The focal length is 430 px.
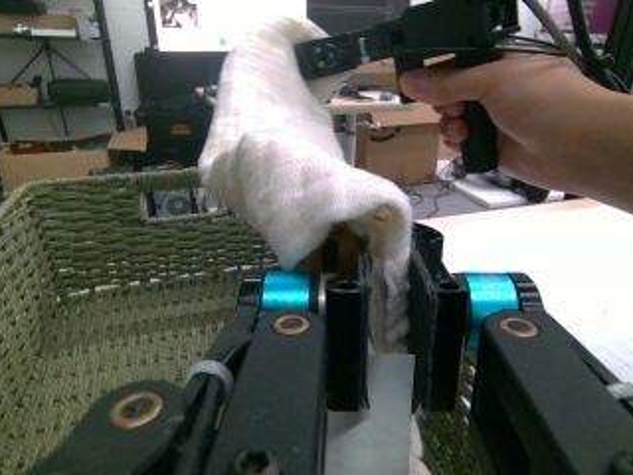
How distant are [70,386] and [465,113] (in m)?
0.34

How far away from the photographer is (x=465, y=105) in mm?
273

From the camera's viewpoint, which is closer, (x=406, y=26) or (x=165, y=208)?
(x=406, y=26)

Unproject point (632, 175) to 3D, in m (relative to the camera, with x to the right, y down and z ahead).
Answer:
(0.167, -0.033, 0.217)

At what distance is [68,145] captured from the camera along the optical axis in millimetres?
2547

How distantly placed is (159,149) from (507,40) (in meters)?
2.76

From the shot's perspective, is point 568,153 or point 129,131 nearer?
point 568,153

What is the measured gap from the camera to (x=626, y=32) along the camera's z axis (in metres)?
1.27

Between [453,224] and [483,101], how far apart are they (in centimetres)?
37.5

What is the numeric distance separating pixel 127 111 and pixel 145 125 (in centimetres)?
30.3

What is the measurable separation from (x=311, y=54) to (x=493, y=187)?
259.1 centimetres

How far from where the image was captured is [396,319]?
0.307ft

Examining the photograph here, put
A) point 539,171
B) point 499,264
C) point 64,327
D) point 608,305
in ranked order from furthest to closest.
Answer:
1. point 499,264
2. point 608,305
3. point 64,327
4. point 539,171

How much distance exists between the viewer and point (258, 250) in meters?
0.46

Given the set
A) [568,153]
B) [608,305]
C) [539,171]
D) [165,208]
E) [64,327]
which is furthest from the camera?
[165,208]

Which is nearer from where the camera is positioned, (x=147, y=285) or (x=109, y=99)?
(x=147, y=285)

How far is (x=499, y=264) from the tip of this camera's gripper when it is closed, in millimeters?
444

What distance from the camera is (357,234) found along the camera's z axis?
0.10m

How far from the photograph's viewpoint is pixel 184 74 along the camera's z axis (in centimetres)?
282.9

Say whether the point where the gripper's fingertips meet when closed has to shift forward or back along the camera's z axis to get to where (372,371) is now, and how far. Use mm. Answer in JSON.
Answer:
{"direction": "back", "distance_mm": 25}

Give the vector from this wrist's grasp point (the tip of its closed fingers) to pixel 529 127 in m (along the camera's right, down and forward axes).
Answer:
(0.107, -0.070, 0.126)

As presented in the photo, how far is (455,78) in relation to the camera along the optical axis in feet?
0.83

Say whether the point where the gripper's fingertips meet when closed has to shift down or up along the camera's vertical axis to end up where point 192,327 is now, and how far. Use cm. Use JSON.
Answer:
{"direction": "down", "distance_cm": 7.1}

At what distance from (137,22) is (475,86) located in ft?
9.99

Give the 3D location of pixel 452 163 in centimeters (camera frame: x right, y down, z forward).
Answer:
(92.6, -50.7, 288.9)

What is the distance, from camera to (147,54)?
9.124ft

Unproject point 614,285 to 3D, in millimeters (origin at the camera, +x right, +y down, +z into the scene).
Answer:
(332, 54, 460)
